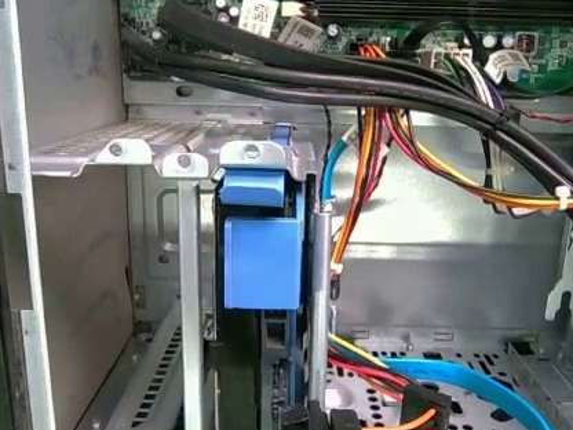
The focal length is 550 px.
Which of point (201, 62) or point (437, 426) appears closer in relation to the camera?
point (437, 426)

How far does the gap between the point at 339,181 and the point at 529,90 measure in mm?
109

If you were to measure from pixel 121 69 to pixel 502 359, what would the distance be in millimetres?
267

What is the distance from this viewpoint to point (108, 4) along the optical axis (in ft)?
0.845

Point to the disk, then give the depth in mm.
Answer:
(258, 258), 153 mm

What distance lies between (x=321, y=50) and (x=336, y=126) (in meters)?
0.040

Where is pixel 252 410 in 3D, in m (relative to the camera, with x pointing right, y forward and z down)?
(-0.010, 0.170, 0.061)

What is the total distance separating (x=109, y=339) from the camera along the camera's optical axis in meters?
0.270

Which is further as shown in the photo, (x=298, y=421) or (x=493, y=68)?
(x=493, y=68)

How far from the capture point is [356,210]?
0.231m

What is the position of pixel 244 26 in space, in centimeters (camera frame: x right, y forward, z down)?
(-1.6, 20.8, -7.3)

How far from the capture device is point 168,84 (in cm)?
28.6

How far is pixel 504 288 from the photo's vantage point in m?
0.323

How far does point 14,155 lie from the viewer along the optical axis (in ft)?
0.447

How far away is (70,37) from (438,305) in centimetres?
24.4

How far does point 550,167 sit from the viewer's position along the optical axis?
0.214 meters

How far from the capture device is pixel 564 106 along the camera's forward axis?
0.280 metres

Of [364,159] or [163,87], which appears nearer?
[364,159]

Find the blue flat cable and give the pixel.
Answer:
(508, 397)
